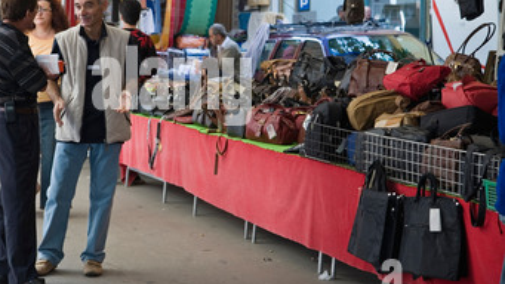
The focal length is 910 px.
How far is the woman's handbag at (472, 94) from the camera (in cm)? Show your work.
Edges: (441, 90), (497, 99)
True size ≈ 35.8 cm
Size in the image = √((497 - 441)² + (99 - 90)²) = 57 px
Depth = focal length · true size / size in the image = 910 · 35.8 / 57 = 571.5 cm
